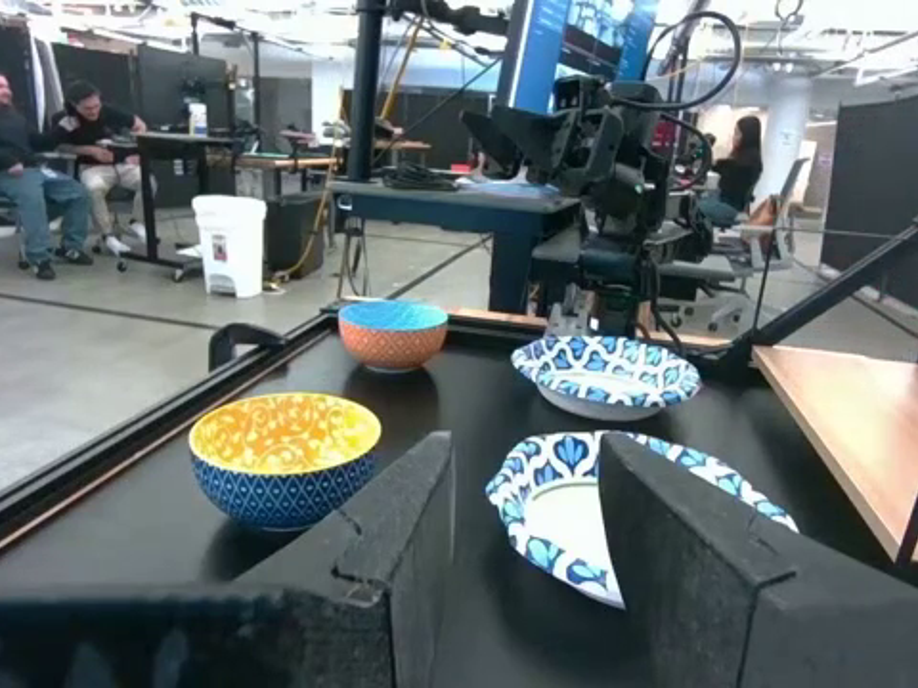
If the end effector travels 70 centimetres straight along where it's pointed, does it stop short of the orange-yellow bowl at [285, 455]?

no

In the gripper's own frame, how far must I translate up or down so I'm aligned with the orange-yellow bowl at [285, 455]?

down: 16.9 centimetres

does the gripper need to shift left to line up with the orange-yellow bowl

yes

